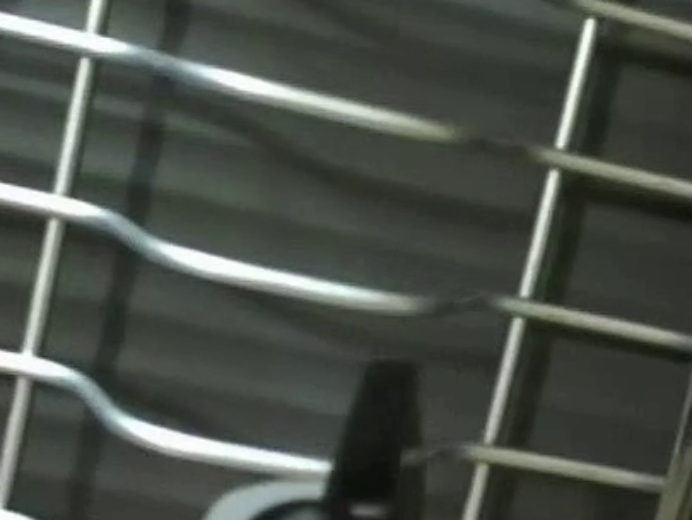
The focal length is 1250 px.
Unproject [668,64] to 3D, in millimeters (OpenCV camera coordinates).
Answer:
(70, -42, 264)

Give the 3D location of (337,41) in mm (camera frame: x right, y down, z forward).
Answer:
(-1, -45, 264)

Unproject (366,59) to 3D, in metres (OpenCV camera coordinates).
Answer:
(0.005, -0.042, 0.264)

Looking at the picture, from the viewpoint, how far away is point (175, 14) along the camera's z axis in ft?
0.862

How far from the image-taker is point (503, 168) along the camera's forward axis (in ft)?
0.877

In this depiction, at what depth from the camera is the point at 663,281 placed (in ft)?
0.883

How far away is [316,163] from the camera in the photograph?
0.267 metres

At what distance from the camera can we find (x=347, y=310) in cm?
27.1

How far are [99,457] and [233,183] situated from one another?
0.212 feet

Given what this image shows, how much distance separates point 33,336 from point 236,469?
0.050 metres

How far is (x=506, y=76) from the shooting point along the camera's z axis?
26.5 centimetres

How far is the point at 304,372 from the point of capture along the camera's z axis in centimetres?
27.2

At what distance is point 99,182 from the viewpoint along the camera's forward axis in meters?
0.267

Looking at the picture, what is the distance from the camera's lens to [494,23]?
263 millimetres
